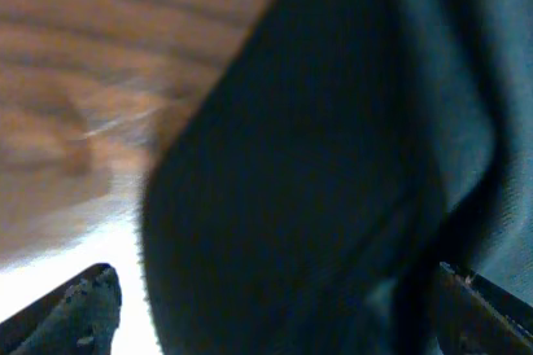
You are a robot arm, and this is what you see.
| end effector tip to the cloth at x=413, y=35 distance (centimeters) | 8.3 |
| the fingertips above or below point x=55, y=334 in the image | above |
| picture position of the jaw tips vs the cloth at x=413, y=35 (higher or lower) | lower |
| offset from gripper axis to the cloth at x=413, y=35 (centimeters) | 4.2 to the right, 4.3 up |
